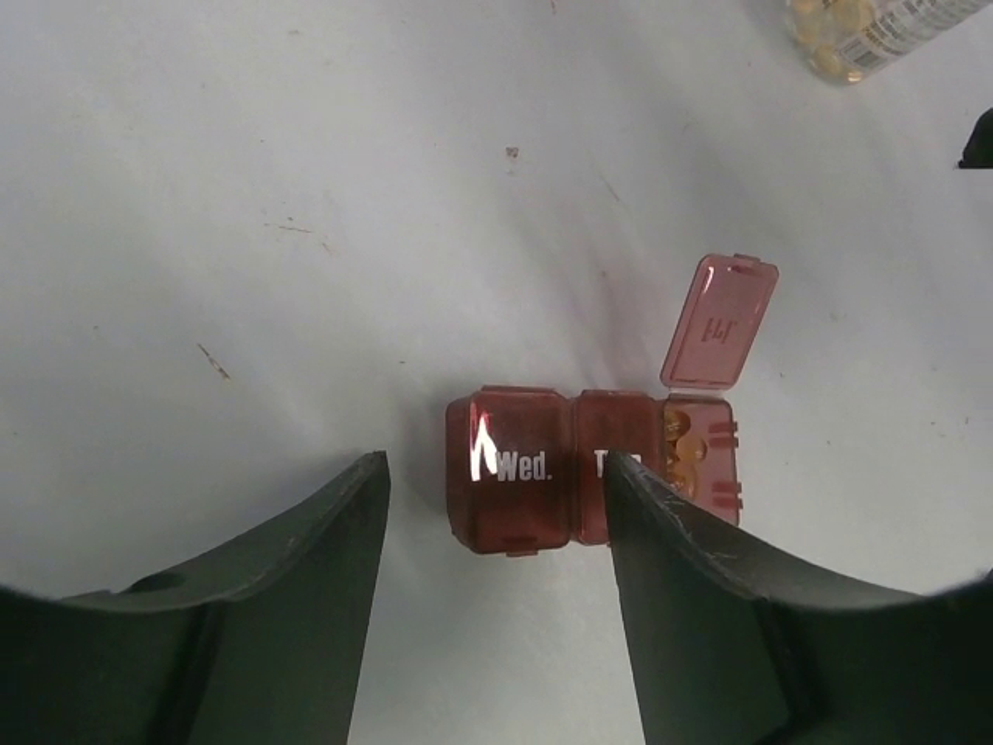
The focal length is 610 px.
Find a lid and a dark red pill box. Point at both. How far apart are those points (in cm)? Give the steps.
Lid: pixel (733, 287), depth: about 16.2 cm
Dark red pill box: pixel (525, 449), depth: about 14.6 cm
Difference in the image plane: about 7.0 cm
Depth difference = 16.2 - 14.6 = 1.6 cm
Distance = sqrt(difference in the image plane^2 + depth difference^2) = sqrt(7.0^2 + 1.6^2) = 7.2 cm
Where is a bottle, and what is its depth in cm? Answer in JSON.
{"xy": [849, 39], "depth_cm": 23.5}
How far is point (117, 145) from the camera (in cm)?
13.8
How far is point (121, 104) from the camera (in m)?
0.140
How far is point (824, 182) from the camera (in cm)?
24.6
